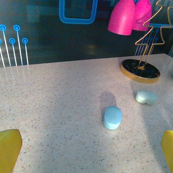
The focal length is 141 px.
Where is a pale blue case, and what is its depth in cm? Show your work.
Pixel: (112, 117)
Edge pixels: (107, 128), (116, 106)
Size in the image = √((116 - 107)² + (128 - 106)²) = 24 px
Actual size ≈ 5.8 cm
Depth = focal length × actual size / size in the image = 141 × 5.8 / 24 = 34.1 cm
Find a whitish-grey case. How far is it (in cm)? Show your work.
Pixel: (146, 97)
Edge pixels: (135, 96), (156, 99)
Size in the image = √((156 - 135)² + (99 - 96)²) = 21 px
Actual size ≈ 5.7 cm
Depth = focal length × actual size / size in the image = 141 × 5.7 / 21 = 38.3 cm
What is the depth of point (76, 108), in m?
0.358
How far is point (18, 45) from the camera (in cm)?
44.6
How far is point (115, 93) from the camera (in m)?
0.432
